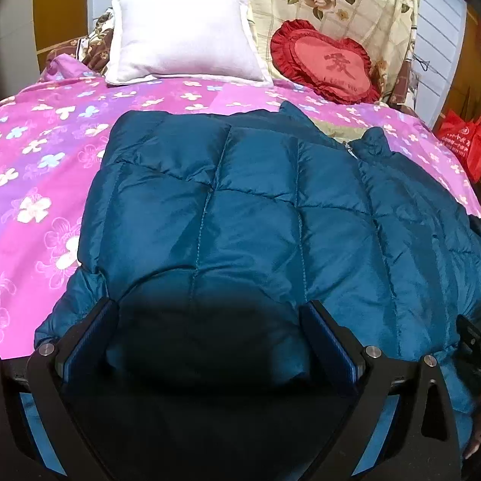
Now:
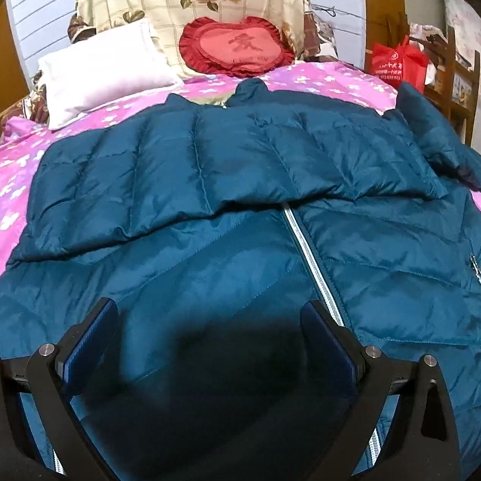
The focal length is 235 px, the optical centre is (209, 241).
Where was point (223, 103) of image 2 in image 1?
[348, 145]
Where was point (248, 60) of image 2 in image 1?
[339, 83]
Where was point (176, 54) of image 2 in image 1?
[266, 47]
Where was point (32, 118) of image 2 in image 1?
[84, 62]
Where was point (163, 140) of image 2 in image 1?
[335, 205]
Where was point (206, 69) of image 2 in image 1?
[292, 76]
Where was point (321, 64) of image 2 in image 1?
[402, 114]
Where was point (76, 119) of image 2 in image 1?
[143, 81]
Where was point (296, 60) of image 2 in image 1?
[380, 101]
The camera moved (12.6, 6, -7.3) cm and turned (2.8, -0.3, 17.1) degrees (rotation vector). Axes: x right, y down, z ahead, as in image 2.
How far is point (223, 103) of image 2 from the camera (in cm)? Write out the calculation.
Match in image 1: (348, 145)
Lens distortion: too large to triangulate
Depth by eye ~ 35.0 cm
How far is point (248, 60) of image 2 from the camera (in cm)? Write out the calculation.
Match in image 1: (339, 83)
Lens distortion: too large to triangulate
Depth by eye ~ 67.4 cm
